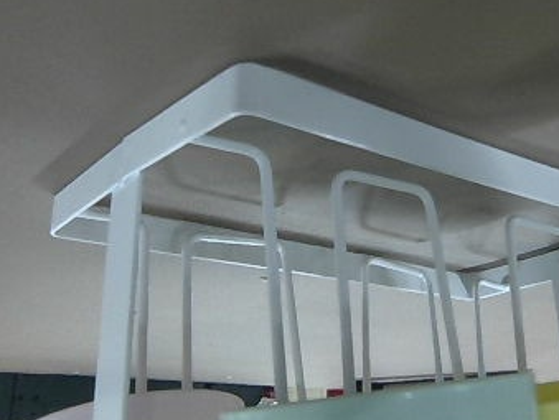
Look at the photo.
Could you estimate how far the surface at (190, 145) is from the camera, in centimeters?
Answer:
24.7
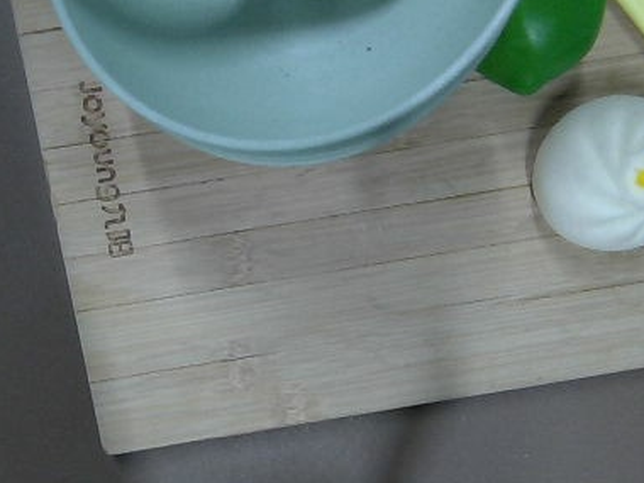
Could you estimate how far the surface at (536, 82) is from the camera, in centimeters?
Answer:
29.1
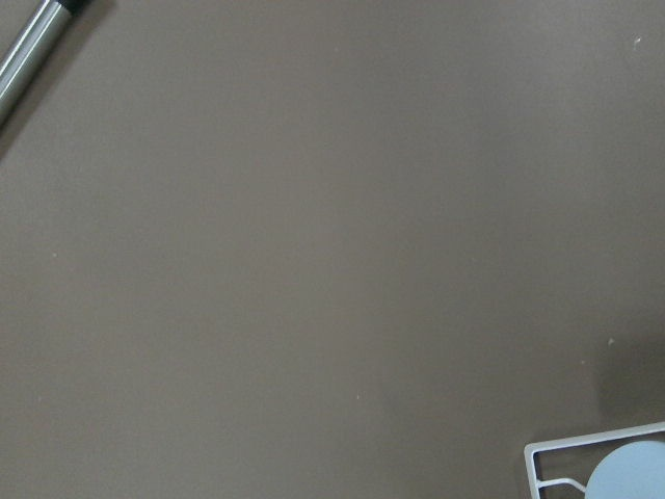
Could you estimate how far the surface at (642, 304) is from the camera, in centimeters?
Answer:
39.5
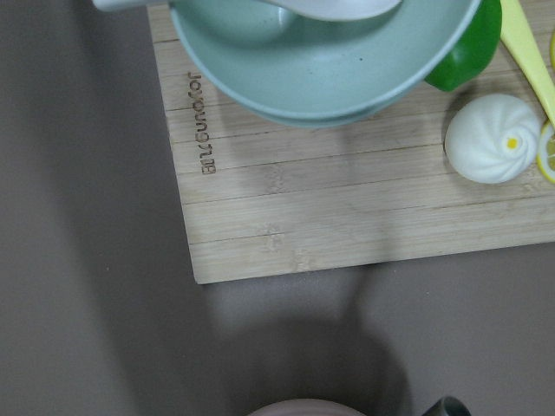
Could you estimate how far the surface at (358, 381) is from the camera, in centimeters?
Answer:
34.6
